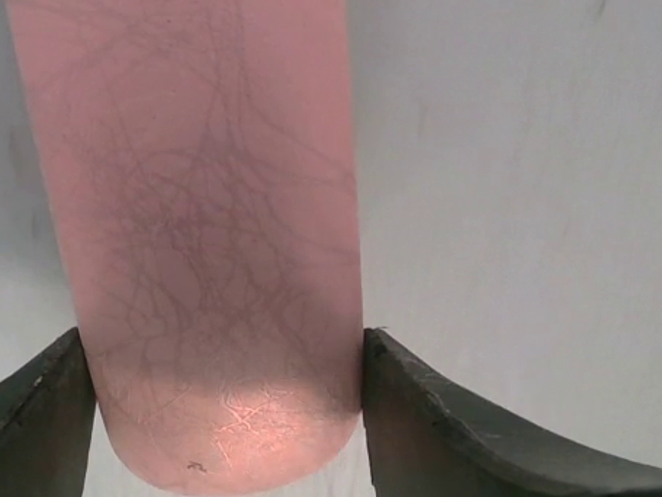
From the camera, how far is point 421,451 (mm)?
Point 421,451 sits about 91 mm away.
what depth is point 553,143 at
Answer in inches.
Somewhere near 6.9 in.
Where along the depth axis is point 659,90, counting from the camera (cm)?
It's roughly 17.9 cm from the lens.
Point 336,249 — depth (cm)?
I'd estimate 11.8 cm.
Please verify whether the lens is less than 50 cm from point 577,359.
Yep
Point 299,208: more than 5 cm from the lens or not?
Yep
